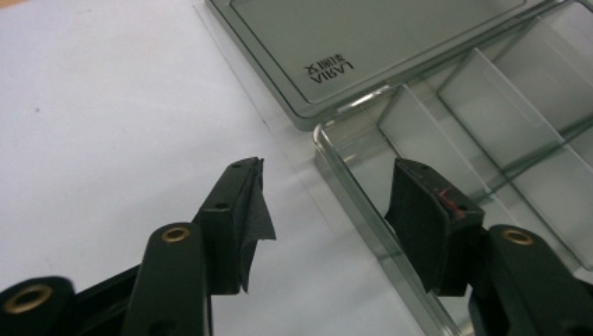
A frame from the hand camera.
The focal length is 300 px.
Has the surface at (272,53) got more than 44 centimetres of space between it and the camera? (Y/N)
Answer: N.
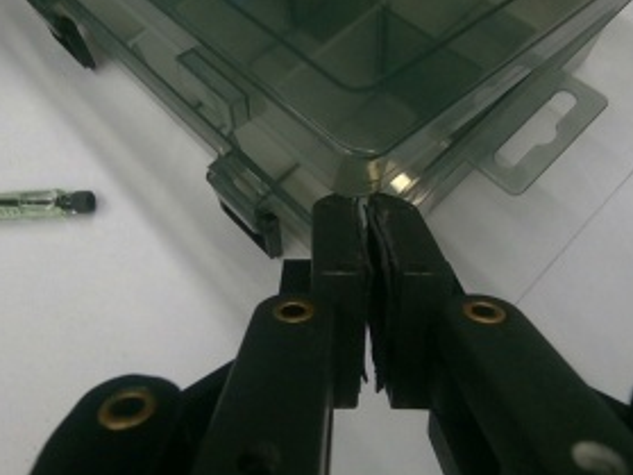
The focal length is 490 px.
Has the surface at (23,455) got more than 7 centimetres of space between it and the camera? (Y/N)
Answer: Y.
